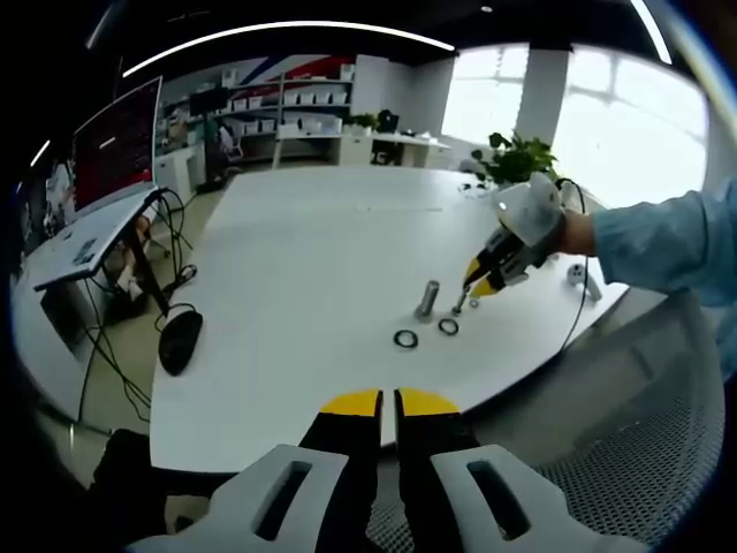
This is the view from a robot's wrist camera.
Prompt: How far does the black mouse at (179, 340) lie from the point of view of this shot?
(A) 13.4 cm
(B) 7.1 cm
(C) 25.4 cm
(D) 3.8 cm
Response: (C)

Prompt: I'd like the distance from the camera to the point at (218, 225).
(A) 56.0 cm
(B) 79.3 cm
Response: (A)

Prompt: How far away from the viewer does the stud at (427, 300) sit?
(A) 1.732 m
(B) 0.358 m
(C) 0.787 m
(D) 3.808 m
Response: (B)

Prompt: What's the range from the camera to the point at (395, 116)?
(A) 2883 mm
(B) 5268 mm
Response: (A)

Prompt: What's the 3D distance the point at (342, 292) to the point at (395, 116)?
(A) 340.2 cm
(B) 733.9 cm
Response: (A)

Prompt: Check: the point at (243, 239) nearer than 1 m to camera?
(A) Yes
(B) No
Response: (A)

